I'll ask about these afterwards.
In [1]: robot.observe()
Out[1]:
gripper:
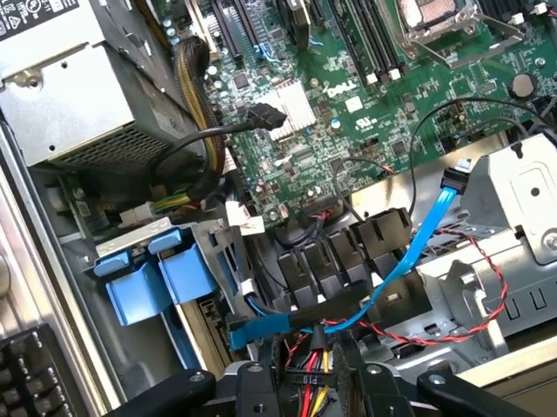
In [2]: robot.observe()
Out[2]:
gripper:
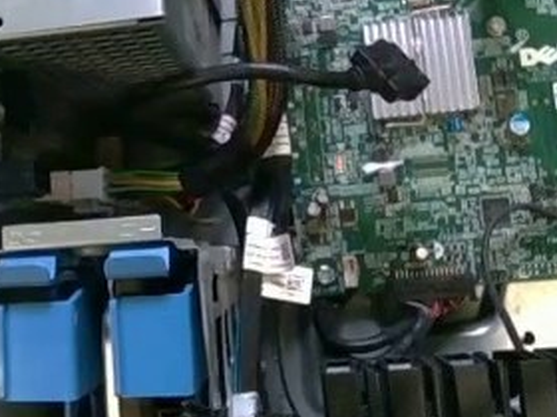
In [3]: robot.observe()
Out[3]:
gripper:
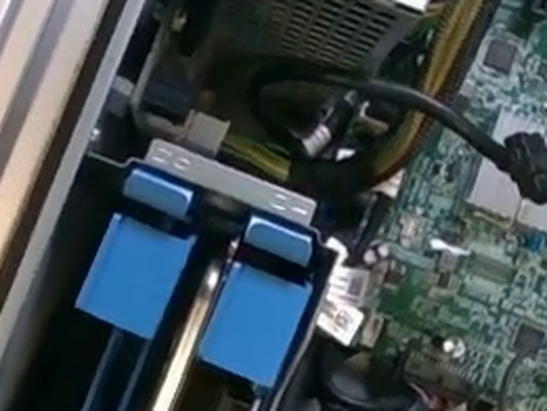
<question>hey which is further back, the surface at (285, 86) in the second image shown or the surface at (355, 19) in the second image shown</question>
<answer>The surface at (355, 19) in the second image shown.</answer>
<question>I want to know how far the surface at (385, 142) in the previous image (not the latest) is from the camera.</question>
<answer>34 cm.</answer>
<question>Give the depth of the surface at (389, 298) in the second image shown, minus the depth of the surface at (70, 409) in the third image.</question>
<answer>10 cm.</answer>
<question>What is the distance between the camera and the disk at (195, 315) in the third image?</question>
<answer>21 cm.</answer>
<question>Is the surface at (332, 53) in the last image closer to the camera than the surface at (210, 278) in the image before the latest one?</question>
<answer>No.</answer>
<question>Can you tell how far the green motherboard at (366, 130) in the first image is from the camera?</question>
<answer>32 cm.</answer>
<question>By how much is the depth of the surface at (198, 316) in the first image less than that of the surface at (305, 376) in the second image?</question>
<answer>16 cm.</answer>
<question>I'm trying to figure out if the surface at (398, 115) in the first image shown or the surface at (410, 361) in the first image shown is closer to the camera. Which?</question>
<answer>The surface at (410, 361) in the first image shown.</answer>
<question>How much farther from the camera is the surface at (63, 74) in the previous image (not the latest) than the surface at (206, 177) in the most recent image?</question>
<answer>4 cm.</answer>
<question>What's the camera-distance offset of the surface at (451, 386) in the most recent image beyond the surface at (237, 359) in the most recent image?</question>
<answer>14 cm.</answer>
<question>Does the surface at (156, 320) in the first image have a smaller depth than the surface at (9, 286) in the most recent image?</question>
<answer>No.</answer>
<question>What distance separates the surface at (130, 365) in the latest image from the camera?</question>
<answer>23 cm.</answer>
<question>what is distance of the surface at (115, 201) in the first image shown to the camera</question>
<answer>23 cm.</answer>
